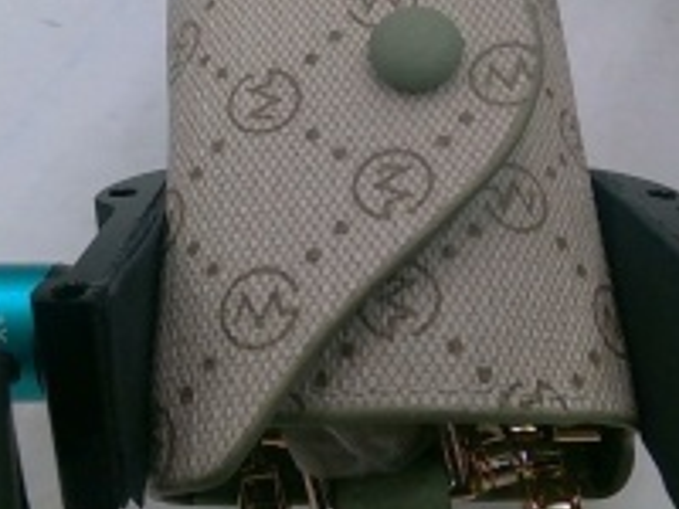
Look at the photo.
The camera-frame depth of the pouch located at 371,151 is 0.067 m.
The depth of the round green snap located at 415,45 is 0.068 m.
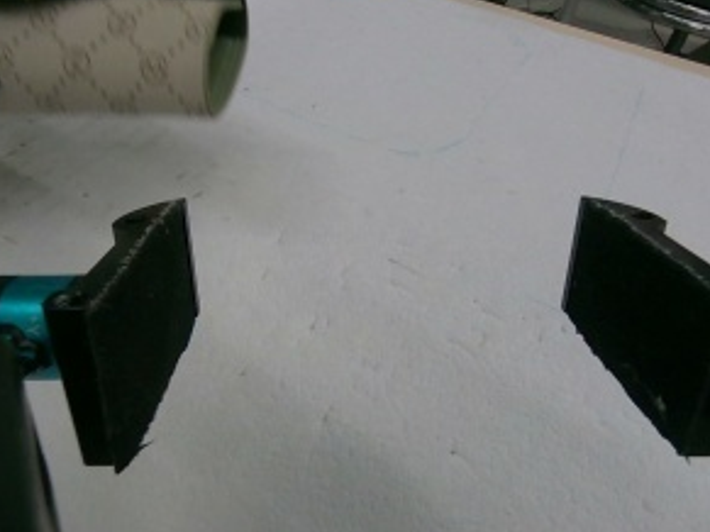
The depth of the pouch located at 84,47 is 0.164 m.
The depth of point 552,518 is 0.143 m.
